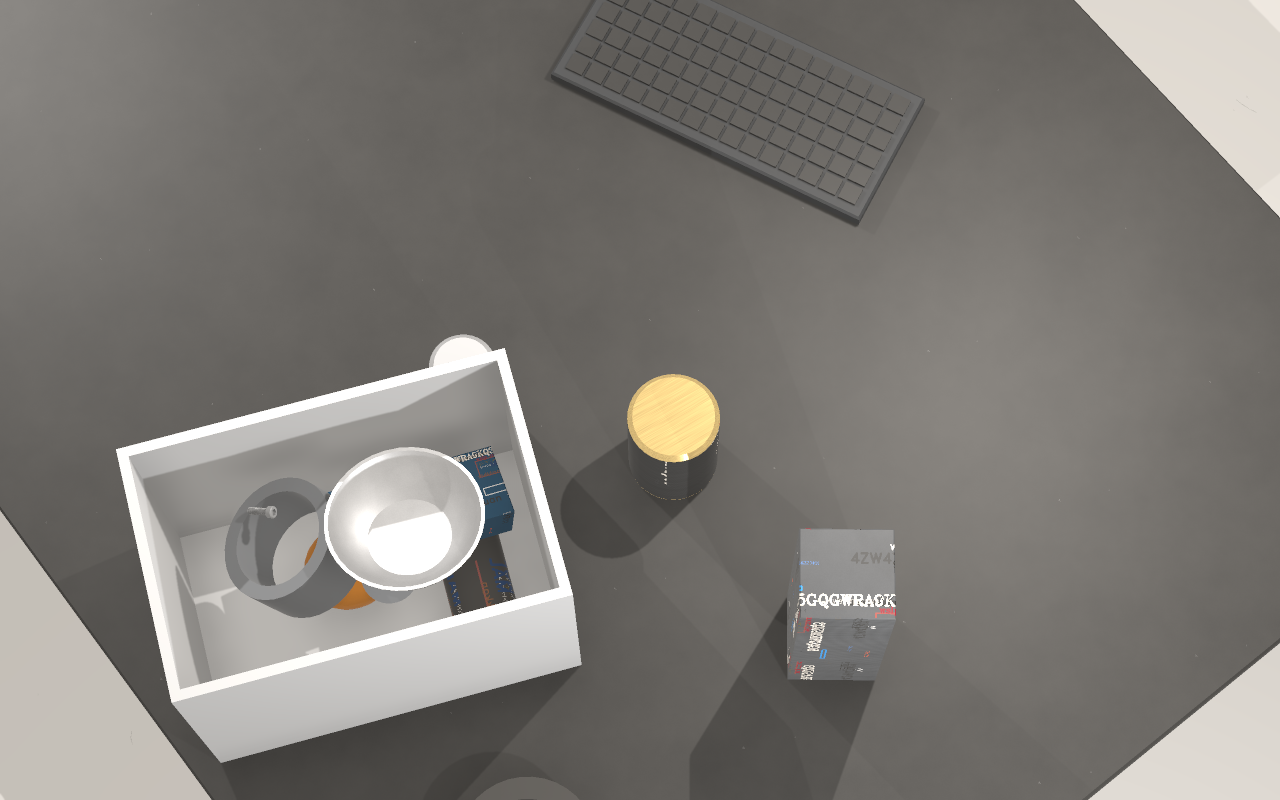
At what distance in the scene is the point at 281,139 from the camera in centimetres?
223.8

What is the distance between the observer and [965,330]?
217.4 cm

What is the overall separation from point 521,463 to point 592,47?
43.8 centimetres

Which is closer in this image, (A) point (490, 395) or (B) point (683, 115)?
(A) point (490, 395)

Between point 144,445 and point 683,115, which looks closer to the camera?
point 144,445

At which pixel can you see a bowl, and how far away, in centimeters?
(404, 519), 195.8 centimeters

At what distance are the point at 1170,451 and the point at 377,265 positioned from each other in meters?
0.69

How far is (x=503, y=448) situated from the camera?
2.13m

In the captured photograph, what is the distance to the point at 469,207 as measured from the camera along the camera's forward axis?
7.268 feet

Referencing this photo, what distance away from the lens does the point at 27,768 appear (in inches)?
106.13

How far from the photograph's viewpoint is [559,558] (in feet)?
6.17

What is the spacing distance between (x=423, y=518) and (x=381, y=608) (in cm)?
16.5

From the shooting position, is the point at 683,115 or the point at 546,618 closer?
the point at 546,618

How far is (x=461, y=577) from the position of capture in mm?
2050

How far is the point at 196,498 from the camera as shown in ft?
6.68

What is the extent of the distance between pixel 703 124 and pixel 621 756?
557mm

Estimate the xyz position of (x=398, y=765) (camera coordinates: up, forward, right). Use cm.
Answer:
(-29.3, 205.4, -19.4)

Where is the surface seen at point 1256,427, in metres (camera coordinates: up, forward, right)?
(-0.023, 2.143, 0.516)
